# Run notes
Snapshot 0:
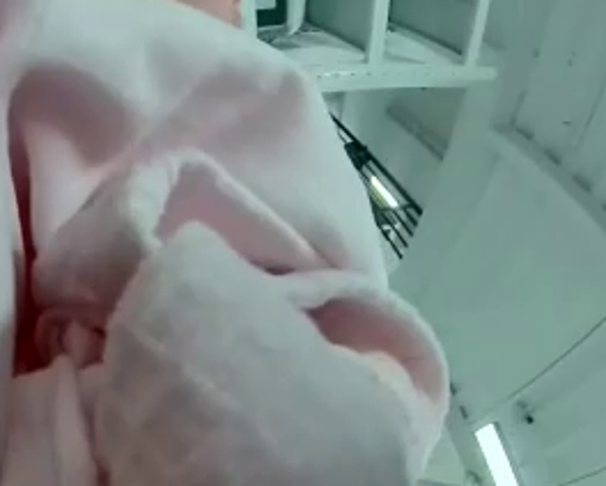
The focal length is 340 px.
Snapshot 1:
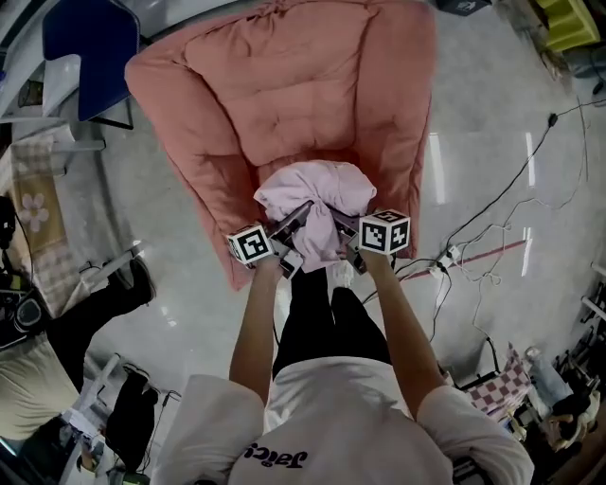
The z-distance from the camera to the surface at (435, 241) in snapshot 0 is 3.01 m.
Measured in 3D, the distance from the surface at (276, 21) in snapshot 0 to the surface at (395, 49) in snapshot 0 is 0.54 m.
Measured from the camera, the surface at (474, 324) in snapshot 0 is 2.84 m away.
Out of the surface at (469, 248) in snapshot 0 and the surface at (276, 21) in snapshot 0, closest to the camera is the surface at (276, 21) in snapshot 0.
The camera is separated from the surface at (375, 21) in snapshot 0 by 1.02 m.
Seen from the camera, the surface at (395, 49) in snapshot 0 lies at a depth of 1.36 m.
